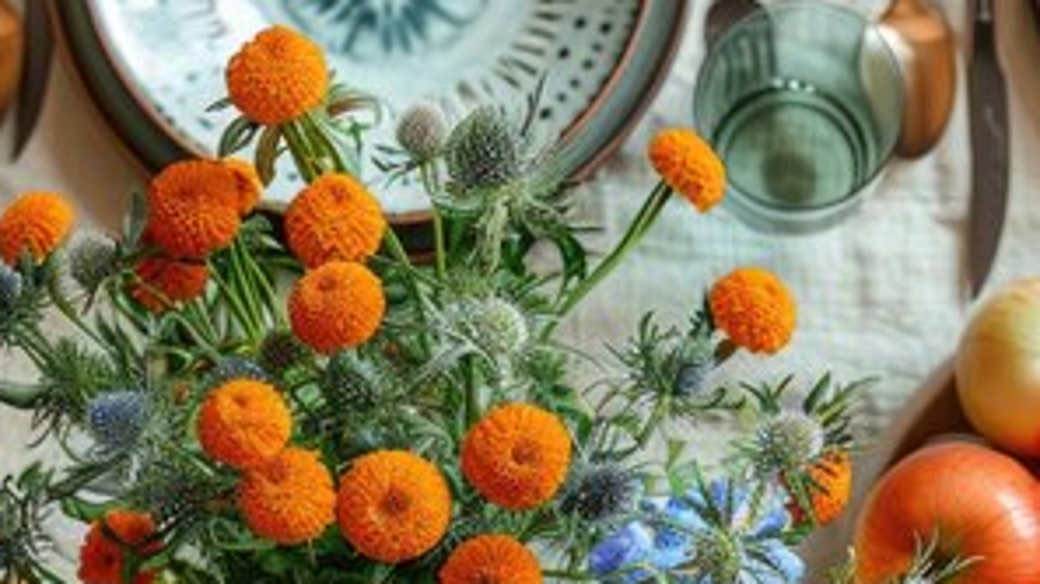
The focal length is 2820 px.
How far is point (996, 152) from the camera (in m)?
1.139
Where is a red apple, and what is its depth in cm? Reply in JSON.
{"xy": [964, 540], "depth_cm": 105.0}
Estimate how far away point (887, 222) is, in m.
1.136
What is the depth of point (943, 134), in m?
1.136
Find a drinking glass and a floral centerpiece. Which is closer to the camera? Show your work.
Drinking glass: at (800, 113), depth ≈ 113.8 cm
Floral centerpiece: at (442, 512), depth ≈ 83.7 cm
Comparison: 83.7 < 113.8
Closer to the camera: floral centerpiece
